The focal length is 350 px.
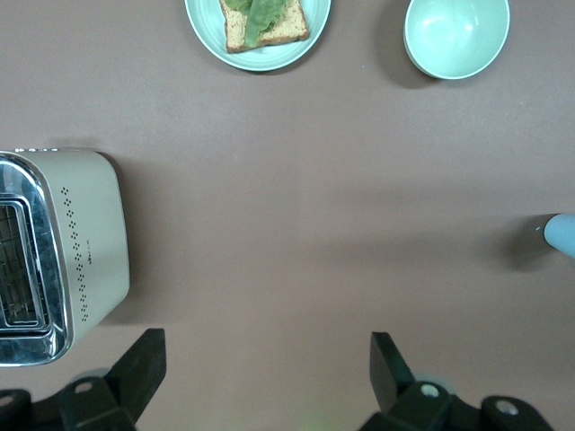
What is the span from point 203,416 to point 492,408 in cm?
65.1

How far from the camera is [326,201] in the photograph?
0.55 meters

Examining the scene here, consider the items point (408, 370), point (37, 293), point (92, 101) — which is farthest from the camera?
point (92, 101)

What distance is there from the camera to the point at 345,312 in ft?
1.92

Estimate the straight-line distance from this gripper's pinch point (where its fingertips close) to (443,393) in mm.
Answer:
84

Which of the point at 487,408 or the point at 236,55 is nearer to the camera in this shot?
the point at 487,408

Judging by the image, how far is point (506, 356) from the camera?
0.60 meters

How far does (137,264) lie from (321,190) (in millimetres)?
322

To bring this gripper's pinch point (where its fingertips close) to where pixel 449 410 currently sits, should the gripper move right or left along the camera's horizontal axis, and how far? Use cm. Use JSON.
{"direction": "right", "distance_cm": 5.5}

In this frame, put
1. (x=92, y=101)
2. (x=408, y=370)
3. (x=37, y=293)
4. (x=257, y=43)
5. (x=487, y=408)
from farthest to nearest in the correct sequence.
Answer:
(x=92, y=101) > (x=257, y=43) > (x=37, y=293) > (x=408, y=370) > (x=487, y=408)

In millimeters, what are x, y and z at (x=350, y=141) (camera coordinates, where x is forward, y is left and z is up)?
(529, -92, 118)

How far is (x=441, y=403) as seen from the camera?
98mm

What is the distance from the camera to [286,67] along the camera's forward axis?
1.665 ft

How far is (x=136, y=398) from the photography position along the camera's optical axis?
4.85 inches

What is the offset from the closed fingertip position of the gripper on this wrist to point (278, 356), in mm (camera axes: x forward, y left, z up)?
(440, 11, -177)

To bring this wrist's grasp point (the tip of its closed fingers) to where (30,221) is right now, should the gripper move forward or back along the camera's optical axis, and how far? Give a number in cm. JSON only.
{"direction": "forward", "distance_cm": 21.0}

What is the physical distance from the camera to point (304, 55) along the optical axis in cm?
50.3

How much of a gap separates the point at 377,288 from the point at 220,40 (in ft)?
1.48

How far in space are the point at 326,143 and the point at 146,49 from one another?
29.5 cm

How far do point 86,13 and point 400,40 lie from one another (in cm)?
45.1

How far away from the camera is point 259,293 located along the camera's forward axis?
57.9cm

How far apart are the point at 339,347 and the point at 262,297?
0.16 m

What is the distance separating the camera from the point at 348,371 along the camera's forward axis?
24.01 inches

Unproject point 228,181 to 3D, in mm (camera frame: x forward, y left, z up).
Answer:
(542, 96, 58)

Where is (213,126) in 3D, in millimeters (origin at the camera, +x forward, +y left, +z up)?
(524, 116, 141)

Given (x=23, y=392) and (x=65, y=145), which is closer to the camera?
(x=23, y=392)

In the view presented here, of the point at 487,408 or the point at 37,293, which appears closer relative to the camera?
the point at 487,408
